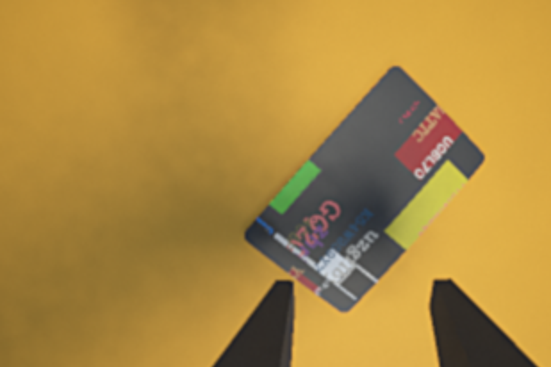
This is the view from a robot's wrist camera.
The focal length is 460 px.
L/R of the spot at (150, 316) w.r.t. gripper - left
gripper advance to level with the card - 4.4 centimeters
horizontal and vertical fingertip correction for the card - 0.3 centimeters to the right, 1.2 centimeters up
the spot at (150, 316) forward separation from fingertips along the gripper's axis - 1.9 centimeters
